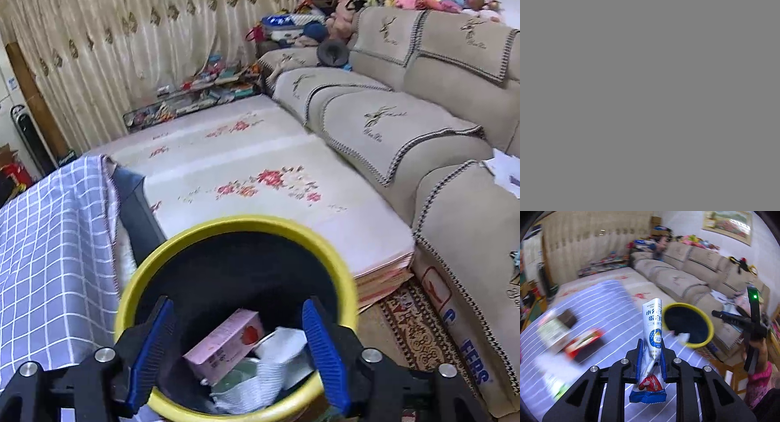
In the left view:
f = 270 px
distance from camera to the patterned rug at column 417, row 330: 760 mm
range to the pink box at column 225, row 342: 327 mm
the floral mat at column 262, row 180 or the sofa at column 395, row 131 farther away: the floral mat
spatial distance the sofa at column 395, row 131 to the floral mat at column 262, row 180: 612 mm
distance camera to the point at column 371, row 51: 1476 mm
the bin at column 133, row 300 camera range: 252 mm
